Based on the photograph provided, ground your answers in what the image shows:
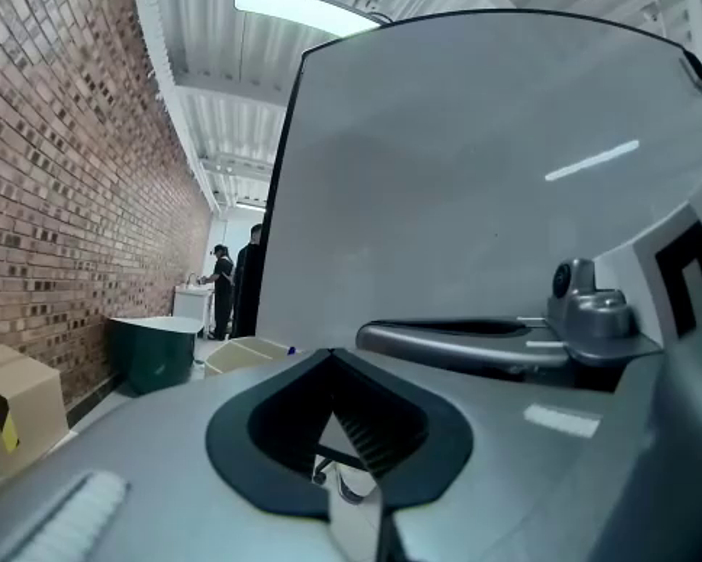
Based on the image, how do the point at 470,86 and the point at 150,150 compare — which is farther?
the point at 150,150

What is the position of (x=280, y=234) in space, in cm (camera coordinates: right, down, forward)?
(-12.7, -8.3, 37.5)

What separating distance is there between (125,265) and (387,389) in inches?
84.02

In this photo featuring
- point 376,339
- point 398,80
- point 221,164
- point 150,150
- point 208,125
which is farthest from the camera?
point 221,164

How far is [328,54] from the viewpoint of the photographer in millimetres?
385

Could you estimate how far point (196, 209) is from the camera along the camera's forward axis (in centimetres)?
280.5

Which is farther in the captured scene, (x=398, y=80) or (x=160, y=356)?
(x=160, y=356)

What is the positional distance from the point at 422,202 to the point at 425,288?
0.119 metres

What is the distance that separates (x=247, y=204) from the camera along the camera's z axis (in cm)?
354.0

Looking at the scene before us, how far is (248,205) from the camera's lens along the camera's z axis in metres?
3.558

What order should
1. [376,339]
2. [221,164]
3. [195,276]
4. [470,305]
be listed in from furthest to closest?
[195,276], [221,164], [470,305], [376,339]

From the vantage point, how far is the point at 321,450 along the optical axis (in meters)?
0.291

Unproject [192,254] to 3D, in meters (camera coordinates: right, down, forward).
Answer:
(-2.557, -0.363, 2.986)

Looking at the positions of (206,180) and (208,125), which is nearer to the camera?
(208,125)

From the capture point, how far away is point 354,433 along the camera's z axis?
10.2cm

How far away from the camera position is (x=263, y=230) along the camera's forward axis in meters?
0.388

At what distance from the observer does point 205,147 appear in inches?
97.27

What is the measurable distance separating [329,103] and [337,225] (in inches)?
11.06

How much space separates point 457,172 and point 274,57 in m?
2.191

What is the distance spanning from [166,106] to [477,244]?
2456mm

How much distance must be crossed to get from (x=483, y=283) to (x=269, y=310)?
330 millimetres

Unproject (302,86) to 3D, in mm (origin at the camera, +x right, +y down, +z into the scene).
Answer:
(-110, -474, 402)

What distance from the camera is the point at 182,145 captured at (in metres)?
1.747
